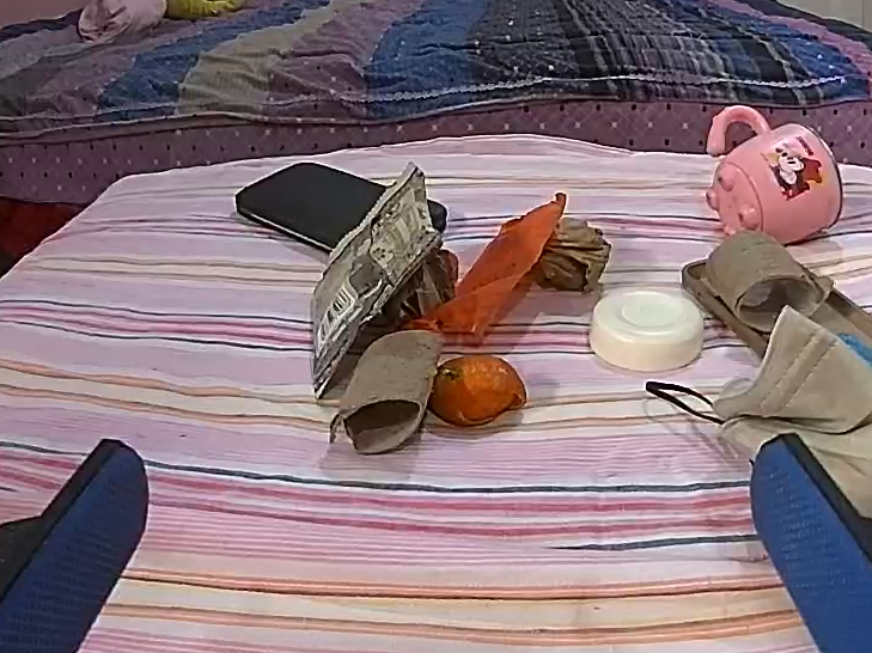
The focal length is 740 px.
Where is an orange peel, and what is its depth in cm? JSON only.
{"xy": [476, 391], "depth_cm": 31.6}
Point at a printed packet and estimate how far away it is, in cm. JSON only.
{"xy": [374, 275], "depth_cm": 34.7}
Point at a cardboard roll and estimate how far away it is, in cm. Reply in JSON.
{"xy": [386, 401], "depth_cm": 30.4}
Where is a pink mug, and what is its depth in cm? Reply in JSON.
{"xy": [781, 191], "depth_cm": 43.6}
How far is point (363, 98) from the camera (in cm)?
104.2
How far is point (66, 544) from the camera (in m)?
0.08
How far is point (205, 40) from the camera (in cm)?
137.8
